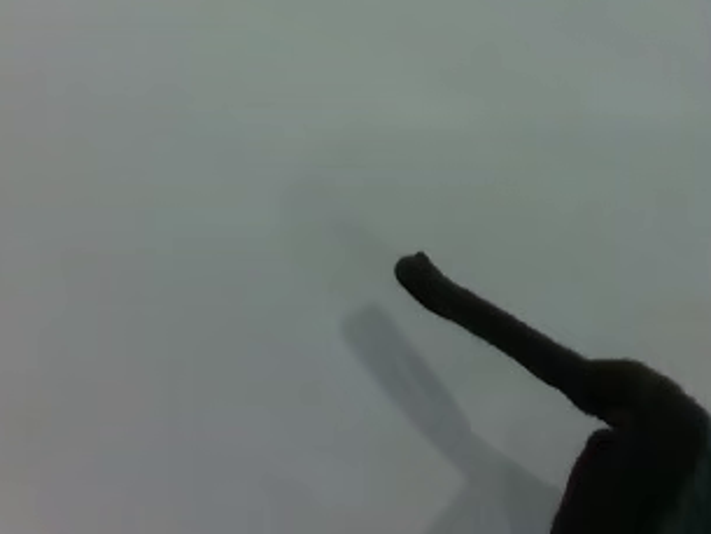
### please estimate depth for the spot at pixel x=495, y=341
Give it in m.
0.257m.

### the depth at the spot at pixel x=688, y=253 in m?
0.281m.

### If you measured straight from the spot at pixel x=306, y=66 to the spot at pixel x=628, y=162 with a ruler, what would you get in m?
0.070m.

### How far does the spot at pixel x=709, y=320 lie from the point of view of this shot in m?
0.272m.

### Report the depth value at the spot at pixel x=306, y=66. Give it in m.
0.297m.

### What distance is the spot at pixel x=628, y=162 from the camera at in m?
0.293m.

